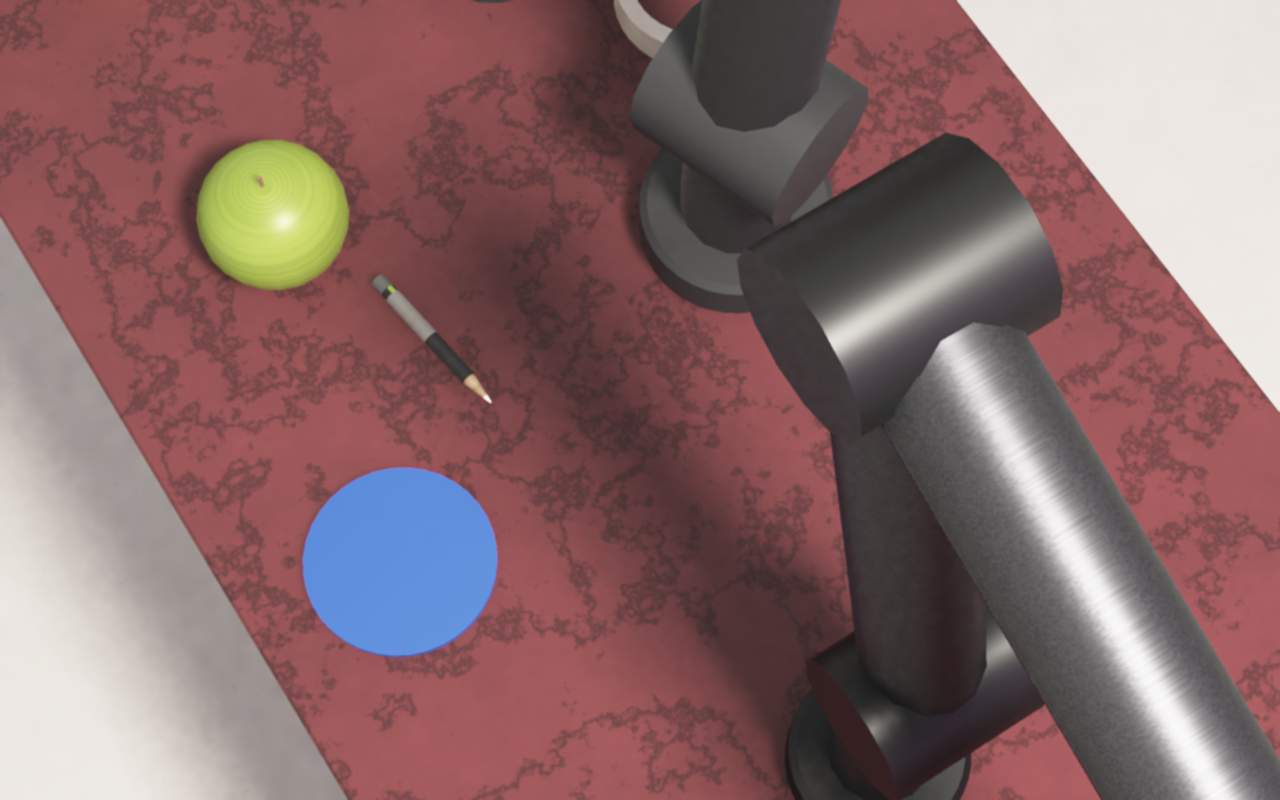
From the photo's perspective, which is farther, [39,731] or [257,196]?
[39,731]

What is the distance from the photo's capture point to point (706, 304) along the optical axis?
1178mm

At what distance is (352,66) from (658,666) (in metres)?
0.395

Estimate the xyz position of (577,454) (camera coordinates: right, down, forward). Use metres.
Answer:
(-0.034, 0.030, 1.160)

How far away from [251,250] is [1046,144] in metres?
0.455

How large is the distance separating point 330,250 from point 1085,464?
59.0 centimetres

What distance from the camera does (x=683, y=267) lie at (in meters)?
1.159

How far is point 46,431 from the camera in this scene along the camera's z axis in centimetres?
183.6

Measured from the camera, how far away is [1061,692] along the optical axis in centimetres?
65.6

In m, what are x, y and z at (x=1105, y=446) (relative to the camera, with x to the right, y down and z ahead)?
(0.255, 0.025, 1.165)

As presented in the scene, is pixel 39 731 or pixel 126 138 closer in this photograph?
pixel 126 138

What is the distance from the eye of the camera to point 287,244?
113.1cm

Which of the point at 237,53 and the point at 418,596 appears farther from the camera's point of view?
the point at 237,53

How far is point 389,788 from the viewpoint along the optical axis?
109.9 centimetres

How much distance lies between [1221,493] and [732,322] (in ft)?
0.925

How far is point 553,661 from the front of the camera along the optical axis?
1.122 metres

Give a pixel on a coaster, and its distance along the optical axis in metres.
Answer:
(400, 562), 1.135 metres

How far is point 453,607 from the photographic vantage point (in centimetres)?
112.7
